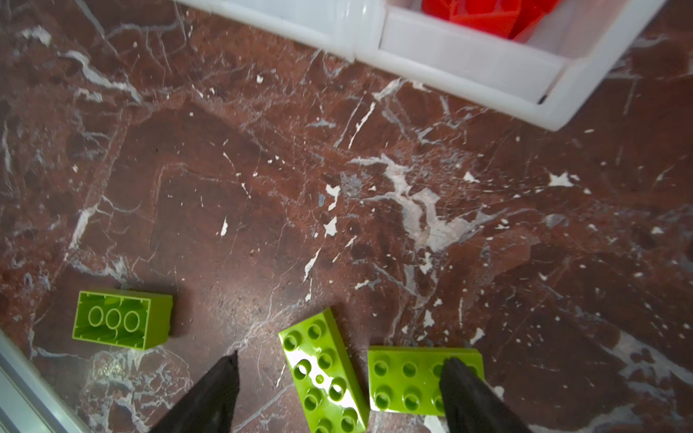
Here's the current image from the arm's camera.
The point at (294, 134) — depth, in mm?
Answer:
approximately 198 mm
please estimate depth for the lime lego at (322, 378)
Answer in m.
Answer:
approximately 0.153 m
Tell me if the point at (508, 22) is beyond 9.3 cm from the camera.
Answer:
yep
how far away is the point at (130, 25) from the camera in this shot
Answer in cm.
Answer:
approximately 24.3 cm
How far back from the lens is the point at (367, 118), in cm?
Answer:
approximately 18.9 cm
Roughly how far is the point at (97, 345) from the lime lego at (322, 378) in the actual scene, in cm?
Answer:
approximately 19.5 cm
